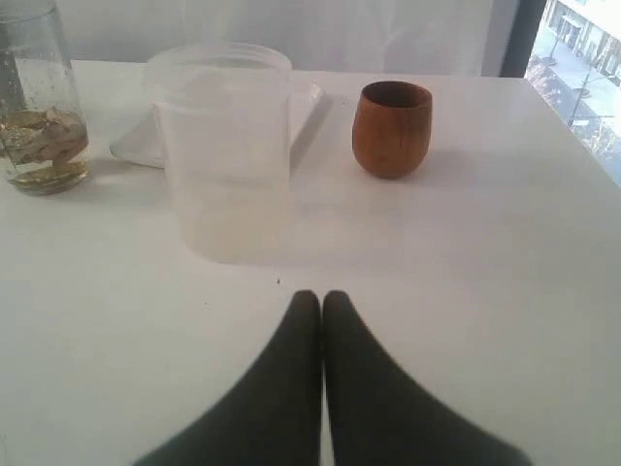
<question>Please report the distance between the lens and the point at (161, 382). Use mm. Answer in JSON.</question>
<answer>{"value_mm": 285}</answer>
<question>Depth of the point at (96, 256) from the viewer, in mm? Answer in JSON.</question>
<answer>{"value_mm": 374}</answer>
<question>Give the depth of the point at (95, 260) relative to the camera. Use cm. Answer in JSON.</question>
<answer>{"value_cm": 37.0}</answer>
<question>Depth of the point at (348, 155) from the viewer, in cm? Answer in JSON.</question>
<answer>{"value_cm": 51.5}</answer>
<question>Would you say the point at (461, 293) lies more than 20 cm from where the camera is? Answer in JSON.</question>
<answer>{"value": true}</answer>
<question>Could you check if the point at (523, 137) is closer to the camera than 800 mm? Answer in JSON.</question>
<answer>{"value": true}</answer>
